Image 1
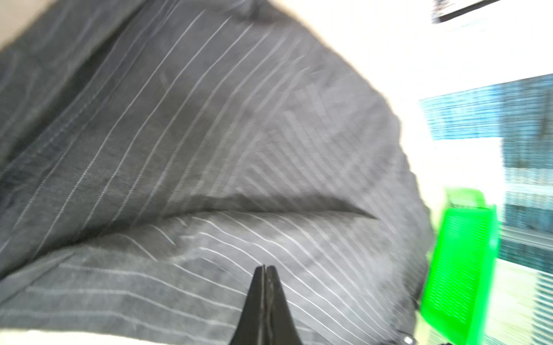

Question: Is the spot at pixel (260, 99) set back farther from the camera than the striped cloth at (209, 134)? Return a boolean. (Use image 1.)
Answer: True

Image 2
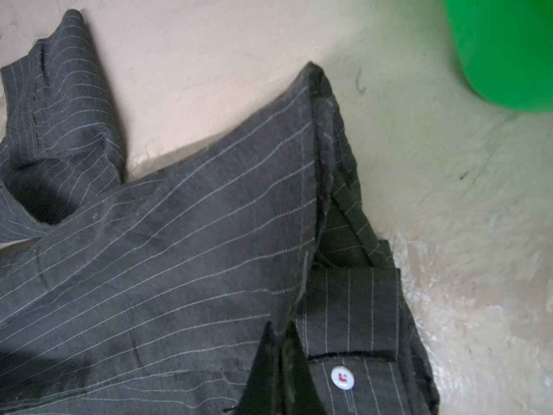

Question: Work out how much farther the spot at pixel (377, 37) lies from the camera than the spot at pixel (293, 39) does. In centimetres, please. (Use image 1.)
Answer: 9.8 cm.

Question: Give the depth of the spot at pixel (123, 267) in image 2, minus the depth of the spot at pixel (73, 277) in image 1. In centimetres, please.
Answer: 7.0 cm.

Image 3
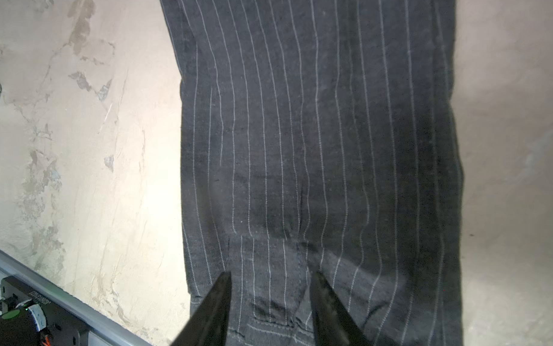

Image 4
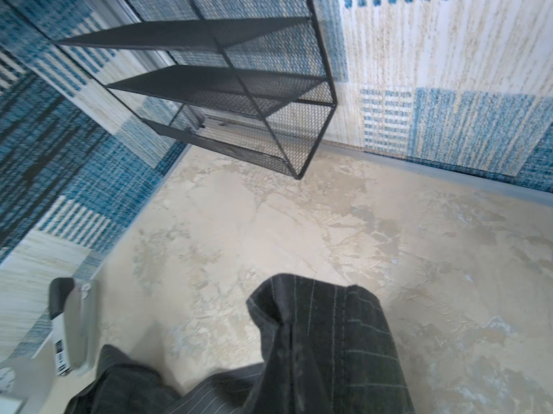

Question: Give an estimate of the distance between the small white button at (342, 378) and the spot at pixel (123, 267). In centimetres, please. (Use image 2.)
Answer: 16.5 cm.

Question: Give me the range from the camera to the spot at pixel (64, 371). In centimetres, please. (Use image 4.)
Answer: 37.9 cm.

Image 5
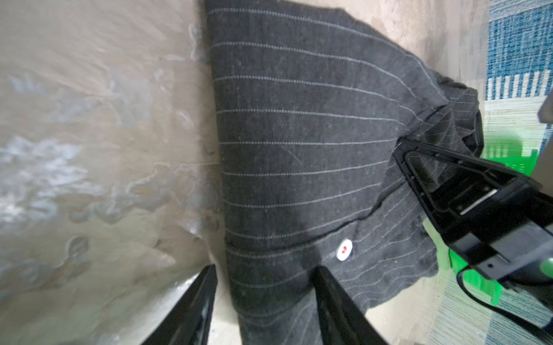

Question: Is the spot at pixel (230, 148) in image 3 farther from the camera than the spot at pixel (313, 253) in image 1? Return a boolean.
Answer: False

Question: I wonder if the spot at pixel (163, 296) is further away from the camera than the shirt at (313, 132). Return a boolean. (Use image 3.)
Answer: True

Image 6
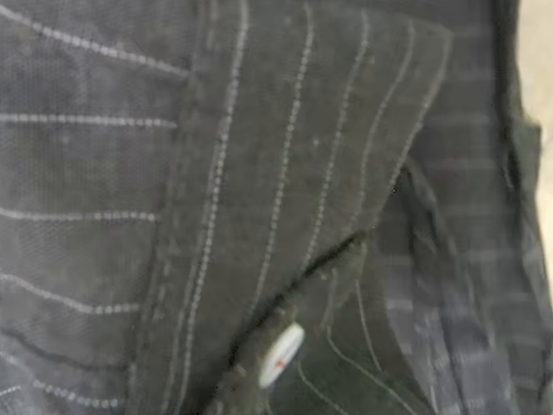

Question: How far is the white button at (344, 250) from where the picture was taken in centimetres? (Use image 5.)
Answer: 12.0 cm.

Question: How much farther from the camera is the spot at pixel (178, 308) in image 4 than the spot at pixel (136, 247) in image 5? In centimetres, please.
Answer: 30.5 cm.

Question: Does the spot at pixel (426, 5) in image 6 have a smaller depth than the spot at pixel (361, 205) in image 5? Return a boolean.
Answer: False

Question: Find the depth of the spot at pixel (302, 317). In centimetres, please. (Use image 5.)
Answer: 10.5 cm.

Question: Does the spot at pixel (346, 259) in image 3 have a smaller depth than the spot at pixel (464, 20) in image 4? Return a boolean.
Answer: True

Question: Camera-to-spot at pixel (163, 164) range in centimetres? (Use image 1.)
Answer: 13.5 cm.

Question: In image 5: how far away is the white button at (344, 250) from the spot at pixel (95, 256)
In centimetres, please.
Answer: 12.4 cm.

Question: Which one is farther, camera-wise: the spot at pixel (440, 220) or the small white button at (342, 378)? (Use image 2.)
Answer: The spot at pixel (440, 220).

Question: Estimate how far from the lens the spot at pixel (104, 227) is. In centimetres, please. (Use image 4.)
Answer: 56.3 cm.

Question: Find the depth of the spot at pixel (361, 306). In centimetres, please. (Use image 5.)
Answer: 18.1 cm.

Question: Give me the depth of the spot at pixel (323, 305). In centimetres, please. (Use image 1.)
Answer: 21.0 cm.

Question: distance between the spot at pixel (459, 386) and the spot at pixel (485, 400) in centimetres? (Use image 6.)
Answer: 0.8 cm.

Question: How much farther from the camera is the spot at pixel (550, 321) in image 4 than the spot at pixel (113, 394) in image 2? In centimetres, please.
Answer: 3.2 cm.

